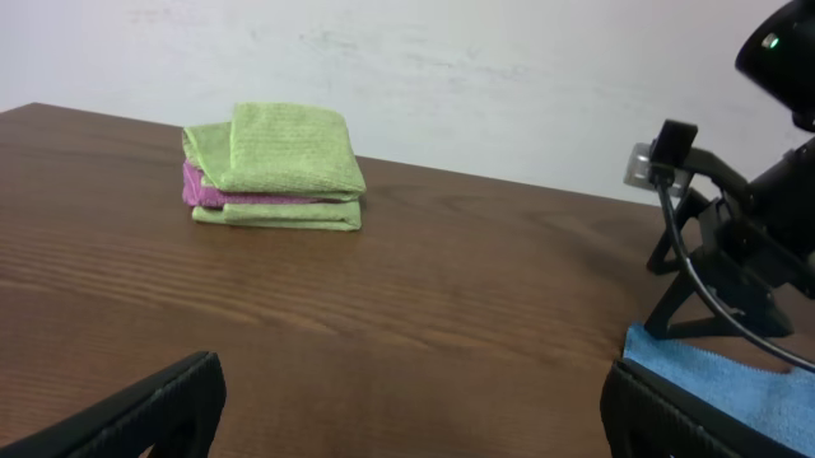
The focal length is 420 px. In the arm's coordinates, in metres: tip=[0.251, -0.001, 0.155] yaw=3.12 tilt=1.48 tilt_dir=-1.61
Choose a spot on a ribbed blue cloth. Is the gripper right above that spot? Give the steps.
Ribbed blue cloth: at (765, 398)
Going straight down, the gripper lands: below the image
Error right in the image ≈ 0.321 m
Error up in the image ≈ 0.150 m
Image right, in the arm's axes = (cos(yaw), sin(yaw)) = (cos(3.12), sin(3.12)) = (-1.000, 0.022)
Image up, in the arm's axes = (-sin(yaw), cos(yaw)) = (-0.022, -1.000)
Move = error right × image right + error up × image up = 0.321 × (-1.000, 0.022) + 0.150 × (-0.022, -1.000) = (-0.324, -0.143) m
New position = tip + move = (0.251, -0.001) + (-0.324, -0.143) = (-0.073, -0.144) m
Length of the move = √((-0.324)² + (-0.143)²) = 0.354 m
Lined up (within 0.02 m)? 0.354 ≥ 0.02, so no
